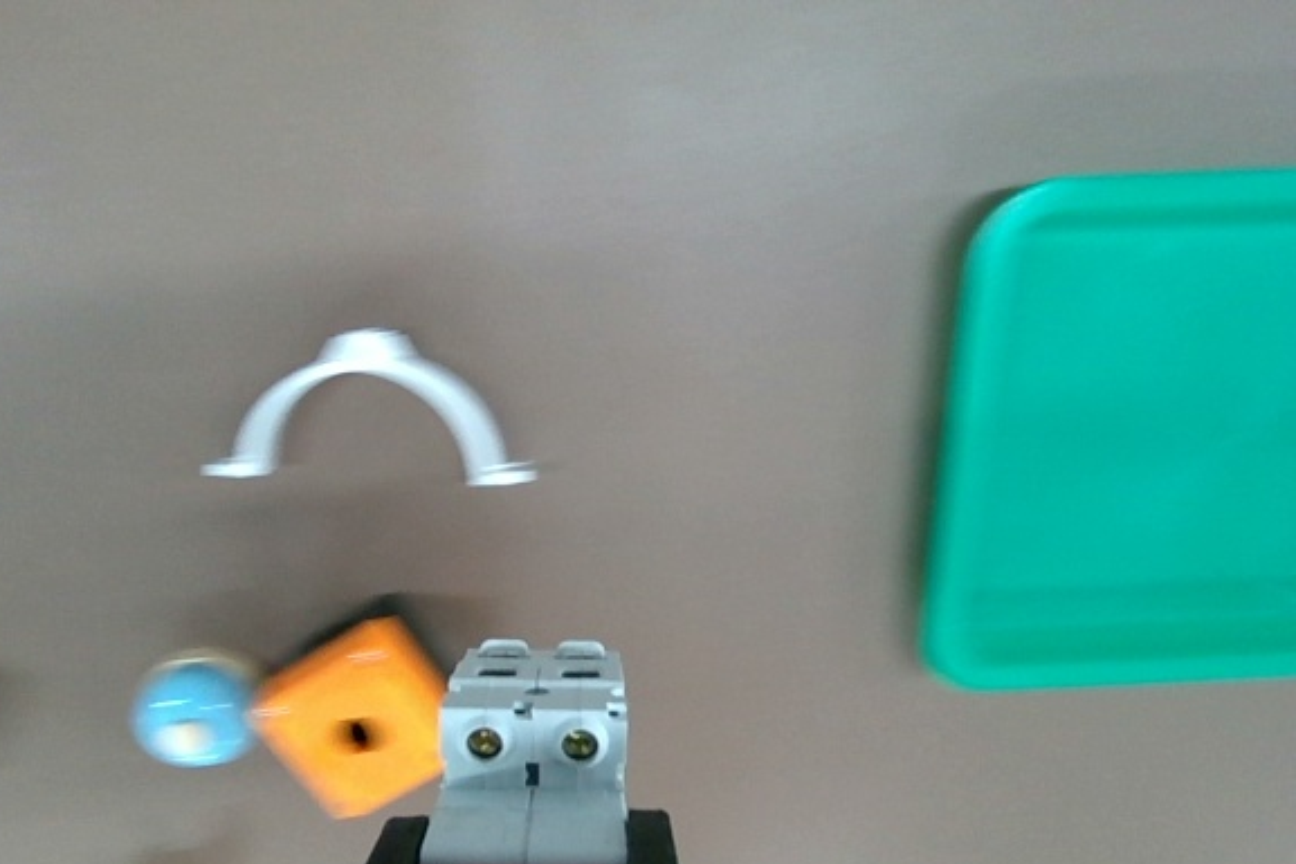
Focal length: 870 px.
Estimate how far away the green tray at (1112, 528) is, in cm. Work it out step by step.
True size ≈ 26.6 cm
Opposite edges: (1109, 178), (1109, 683)
Apparent size = 683 - 178 = 505 px
Distance = focal length * true size / apparent size = 870 * 26.6 / 505 = 45.8 cm
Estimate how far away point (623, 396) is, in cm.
43.9
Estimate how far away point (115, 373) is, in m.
0.42
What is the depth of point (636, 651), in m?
0.49
